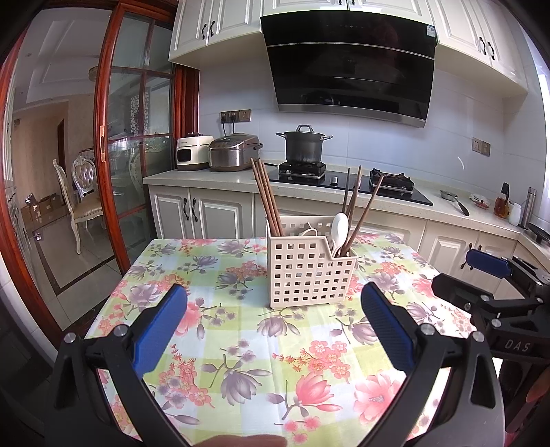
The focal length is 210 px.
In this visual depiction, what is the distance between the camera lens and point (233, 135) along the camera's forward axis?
1175 millimetres

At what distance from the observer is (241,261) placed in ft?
1.646

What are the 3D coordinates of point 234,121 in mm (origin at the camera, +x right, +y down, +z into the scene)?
(-287, -765, 1395)

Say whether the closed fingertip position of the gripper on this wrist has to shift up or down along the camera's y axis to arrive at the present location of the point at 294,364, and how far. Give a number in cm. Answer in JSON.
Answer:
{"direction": "down", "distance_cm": 16.1}

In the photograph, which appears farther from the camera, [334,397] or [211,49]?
[211,49]

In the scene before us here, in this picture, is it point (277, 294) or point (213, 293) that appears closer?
point (277, 294)

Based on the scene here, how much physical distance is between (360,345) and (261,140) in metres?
1.372

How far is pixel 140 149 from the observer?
1205 millimetres

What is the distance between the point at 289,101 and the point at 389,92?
58.9 centimetres

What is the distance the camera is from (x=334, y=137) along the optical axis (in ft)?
3.953

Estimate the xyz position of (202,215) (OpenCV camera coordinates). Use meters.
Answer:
(-0.371, -0.055, 1.066)

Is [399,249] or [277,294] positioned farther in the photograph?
[399,249]

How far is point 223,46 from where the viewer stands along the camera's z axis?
0.930 meters

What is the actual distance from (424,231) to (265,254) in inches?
25.22

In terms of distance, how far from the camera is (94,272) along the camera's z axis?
56.85 inches

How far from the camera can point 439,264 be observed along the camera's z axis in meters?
0.707

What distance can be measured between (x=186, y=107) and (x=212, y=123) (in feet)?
0.954

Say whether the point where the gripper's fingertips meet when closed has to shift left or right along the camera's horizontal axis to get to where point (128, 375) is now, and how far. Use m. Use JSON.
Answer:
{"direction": "left", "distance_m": 0.042}

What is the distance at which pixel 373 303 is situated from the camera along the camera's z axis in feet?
0.299

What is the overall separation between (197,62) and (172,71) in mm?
254

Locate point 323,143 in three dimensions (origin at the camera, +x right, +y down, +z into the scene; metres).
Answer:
(0.315, -0.523, 1.246)

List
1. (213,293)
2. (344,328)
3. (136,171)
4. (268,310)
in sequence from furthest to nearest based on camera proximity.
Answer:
(136,171), (213,293), (268,310), (344,328)

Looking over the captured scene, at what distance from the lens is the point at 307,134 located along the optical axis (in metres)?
0.931

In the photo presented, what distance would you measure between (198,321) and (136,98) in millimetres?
1485

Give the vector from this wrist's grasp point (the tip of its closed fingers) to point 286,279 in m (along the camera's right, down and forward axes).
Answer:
(0.019, 0.050, 0.200)

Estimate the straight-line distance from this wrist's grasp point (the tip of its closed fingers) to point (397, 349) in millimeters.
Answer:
85

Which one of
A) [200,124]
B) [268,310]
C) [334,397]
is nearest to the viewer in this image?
[334,397]
